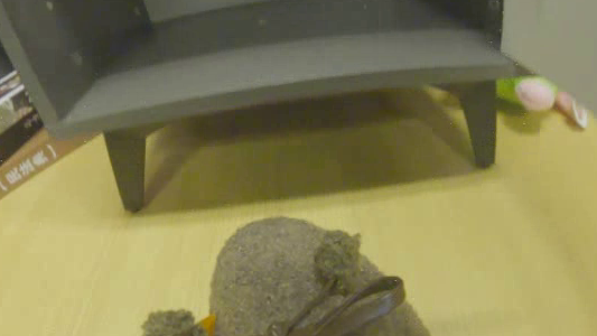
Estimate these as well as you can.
Q: Estimate the distance that separates the pale wooden floor near (3, 297) and the brown box near (28, 169). (in centimetres) Leave out the unit.
A: 24.7
Q: For this image, determine the depth of the pale wooden floor near (3, 297). (in centimetres) Leave out the unit.
A: 23.6
Q: Can you tell if point (111, 301) is closer to the camera than the brown box near (28, 169)? Answer yes or no.
A: yes
Q: please estimate depth for point (98, 105)
(in centimetres) Leave out the unit.
A: 24.9
Q: Find which of point (493, 189) and point (271, 90) lies farther from the camera.
A: point (493, 189)
Q: Depth reading at point (523, 253), in centimetres? Leave out the unit.
A: 26.4
